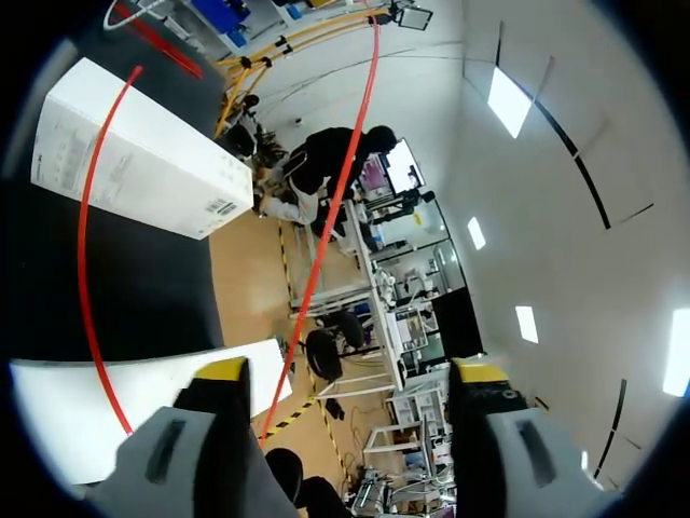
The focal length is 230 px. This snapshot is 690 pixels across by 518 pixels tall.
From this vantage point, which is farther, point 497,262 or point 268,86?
point 497,262

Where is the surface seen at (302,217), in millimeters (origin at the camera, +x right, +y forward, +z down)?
(-405, 1858, -390)

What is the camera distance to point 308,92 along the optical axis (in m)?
1.917

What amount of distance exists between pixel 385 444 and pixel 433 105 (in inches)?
200.54

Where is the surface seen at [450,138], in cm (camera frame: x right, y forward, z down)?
(174.3, 327.8, -219.2)

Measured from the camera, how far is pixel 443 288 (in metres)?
5.347

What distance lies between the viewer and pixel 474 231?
4099mm

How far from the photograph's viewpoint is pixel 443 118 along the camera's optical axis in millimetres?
2749

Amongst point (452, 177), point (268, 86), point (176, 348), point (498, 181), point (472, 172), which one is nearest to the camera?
point (176, 348)

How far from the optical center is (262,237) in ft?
5.844

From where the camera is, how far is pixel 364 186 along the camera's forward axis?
2273mm

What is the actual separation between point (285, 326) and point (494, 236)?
3525 mm

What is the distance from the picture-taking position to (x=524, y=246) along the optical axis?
2.391 meters

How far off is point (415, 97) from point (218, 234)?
279.2 cm

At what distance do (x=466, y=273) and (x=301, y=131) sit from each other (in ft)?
15.874

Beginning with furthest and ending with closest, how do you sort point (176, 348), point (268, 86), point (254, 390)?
point (268, 86) → point (176, 348) → point (254, 390)

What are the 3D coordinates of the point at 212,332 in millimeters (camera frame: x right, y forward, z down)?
(-180, 249, 90)

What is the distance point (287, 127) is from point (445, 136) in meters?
2.610

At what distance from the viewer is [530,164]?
1653mm

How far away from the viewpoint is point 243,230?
154.7 centimetres

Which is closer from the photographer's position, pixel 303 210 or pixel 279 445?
pixel 279 445

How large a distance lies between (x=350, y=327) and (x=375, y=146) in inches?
50.25

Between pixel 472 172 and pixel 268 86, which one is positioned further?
pixel 472 172
